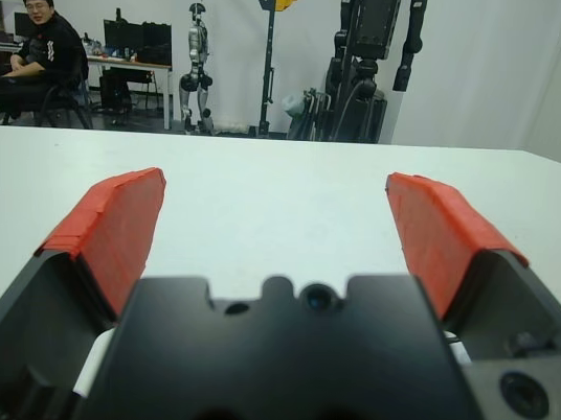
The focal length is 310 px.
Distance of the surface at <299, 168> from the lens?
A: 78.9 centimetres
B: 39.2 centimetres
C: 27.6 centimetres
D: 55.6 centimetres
D: 55.6 centimetres
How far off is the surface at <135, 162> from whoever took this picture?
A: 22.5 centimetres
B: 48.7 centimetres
B: 48.7 centimetres
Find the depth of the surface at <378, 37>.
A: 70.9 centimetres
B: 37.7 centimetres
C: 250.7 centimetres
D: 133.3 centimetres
C: 250.7 centimetres
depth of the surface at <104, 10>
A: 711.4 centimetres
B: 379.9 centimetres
B: 379.9 centimetres
